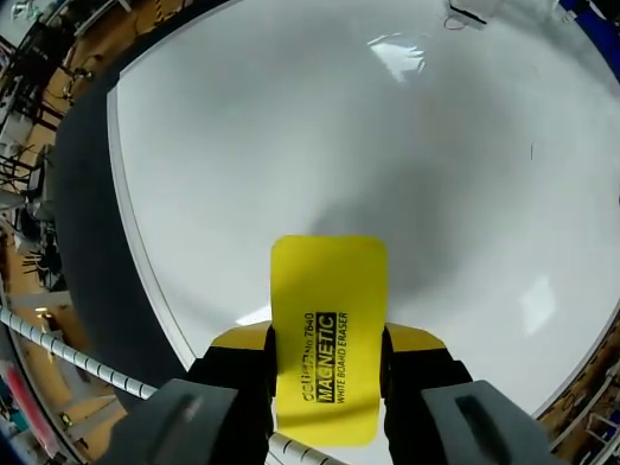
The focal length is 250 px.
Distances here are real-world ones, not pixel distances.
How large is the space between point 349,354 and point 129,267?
0.193 m

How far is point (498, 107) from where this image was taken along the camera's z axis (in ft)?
0.499

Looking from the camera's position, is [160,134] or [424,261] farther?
[160,134]

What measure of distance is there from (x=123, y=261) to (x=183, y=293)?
73 mm

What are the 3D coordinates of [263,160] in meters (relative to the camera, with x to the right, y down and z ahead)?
(-0.033, -0.050, 0.167)

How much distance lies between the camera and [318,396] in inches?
3.43

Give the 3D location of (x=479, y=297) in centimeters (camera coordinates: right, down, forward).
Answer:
(12.2, 4.9, 14.7)

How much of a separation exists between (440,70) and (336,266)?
0.192 m

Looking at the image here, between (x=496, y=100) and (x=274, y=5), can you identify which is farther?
(x=274, y=5)

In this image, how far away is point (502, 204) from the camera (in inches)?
5.86

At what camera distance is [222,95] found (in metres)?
0.175

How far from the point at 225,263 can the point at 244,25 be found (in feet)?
0.744

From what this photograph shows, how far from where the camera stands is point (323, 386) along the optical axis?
3.45 inches

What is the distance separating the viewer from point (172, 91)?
18.2 cm

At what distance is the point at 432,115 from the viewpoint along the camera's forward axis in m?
0.158

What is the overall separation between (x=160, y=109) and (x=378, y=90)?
7.61 inches

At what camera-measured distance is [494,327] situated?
144 millimetres

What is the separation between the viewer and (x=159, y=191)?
0.175 metres

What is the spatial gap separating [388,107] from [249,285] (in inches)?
6.33

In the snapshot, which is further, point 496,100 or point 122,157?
point 122,157

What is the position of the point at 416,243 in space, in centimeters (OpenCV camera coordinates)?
(7.0, 0.8, 15.4)
